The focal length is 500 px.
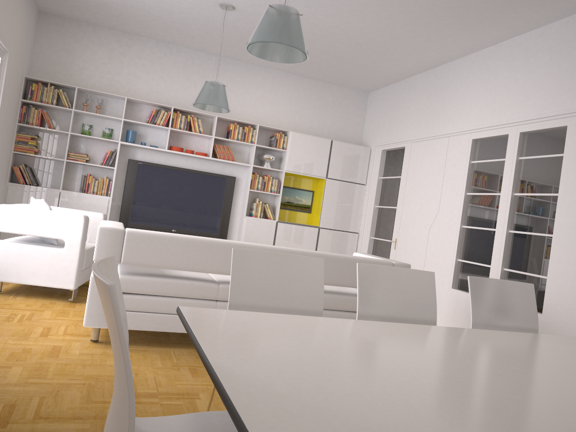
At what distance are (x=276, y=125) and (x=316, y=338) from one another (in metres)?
6.93

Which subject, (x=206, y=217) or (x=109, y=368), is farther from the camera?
(x=206, y=217)

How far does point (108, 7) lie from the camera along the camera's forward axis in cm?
658

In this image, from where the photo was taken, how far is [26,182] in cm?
694

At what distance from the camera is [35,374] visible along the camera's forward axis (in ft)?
9.43

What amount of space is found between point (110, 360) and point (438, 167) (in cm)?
488

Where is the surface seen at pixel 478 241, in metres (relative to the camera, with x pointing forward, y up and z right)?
(5.80, -0.42, 2.22)

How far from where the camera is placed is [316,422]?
97 cm

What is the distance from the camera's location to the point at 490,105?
5890 millimetres

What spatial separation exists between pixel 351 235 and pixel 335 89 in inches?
101

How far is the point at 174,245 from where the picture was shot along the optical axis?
372 cm

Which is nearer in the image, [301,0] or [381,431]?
[381,431]

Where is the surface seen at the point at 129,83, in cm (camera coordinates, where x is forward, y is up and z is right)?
(756, 185, -241)

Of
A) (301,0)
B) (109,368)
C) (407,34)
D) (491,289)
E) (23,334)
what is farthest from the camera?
(407,34)

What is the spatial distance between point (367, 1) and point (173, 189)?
13.1ft

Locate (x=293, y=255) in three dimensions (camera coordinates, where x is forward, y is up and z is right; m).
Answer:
(2.48, -0.25, 0.03)

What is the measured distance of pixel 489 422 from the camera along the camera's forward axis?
111cm

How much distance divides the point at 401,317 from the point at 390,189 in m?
6.06

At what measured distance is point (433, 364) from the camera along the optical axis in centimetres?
155

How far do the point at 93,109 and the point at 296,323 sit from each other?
21.2 ft

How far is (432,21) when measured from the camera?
558 cm

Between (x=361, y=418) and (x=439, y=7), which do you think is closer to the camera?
(x=361, y=418)

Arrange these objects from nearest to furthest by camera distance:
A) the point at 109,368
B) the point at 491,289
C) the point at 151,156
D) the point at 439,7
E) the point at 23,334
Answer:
the point at 491,289 → the point at 109,368 → the point at 23,334 → the point at 439,7 → the point at 151,156
